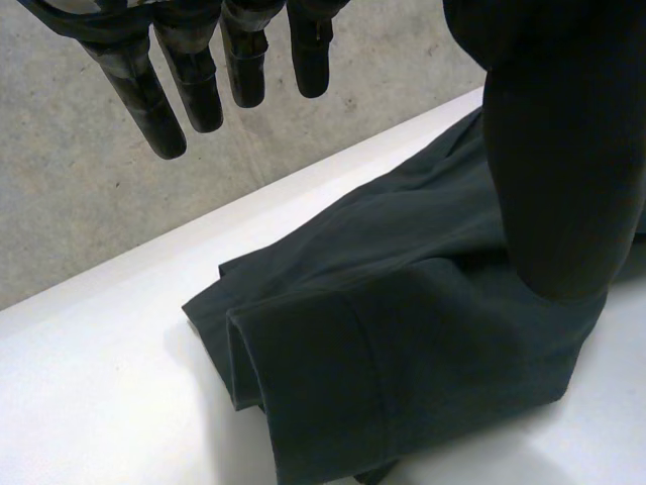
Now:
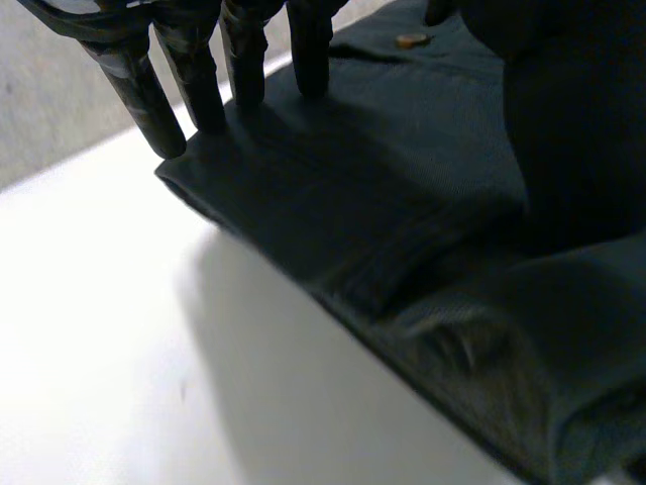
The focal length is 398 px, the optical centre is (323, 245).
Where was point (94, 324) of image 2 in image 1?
[183, 373]
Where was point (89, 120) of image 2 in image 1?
[173, 208]
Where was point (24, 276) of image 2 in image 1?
[124, 333]
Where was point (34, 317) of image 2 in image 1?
[134, 366]
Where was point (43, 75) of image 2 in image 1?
[144, 173]
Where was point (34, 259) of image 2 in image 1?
[131, 320]
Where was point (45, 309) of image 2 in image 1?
[143, 360]
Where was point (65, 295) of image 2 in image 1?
[158, 349]
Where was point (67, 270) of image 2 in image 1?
[158, 329]
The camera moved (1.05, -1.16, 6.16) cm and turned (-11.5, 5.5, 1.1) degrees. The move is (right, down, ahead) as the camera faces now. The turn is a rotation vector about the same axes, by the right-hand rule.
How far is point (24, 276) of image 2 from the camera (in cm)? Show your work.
Same point in image 1: (124, 333)
Lens distortion: small
Without the rotation = (124, 333) rotated by (11.5, -5.5, -1.1) degrees = (81, 258)
Parallax in x = 81 - 24 = 57 px
Pixels from centre = 81 - 323 = -242 px
Depth = (focal length * move right - pixels from centre * move ahead) / parallax = (398 * 1.05 - (-242) * 6.16) / 57 = (417.9 - (-1490.72)) / 57 = 1908.62 / 57 = 33.5 cm
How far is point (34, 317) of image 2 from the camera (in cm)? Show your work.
Same point in image 1: (134, 366)
Lens distortion: small
Without the rotation = (134, 366) rotated by (11.5, -5.5, -1.1) degrees = (96, 290)
Parallax in x = 96 - 34 = 62 px
Pixels from centre = 96 - 323 = -227 px
Depth = (focal length * move right - pixels from centre * move ahead) / parallax = (398 * 1.05 - (-227) * 6.16) / 62 = (417.9 - (-1398.32)) / 62 = 1816.22 / 62 = 29.3 cm
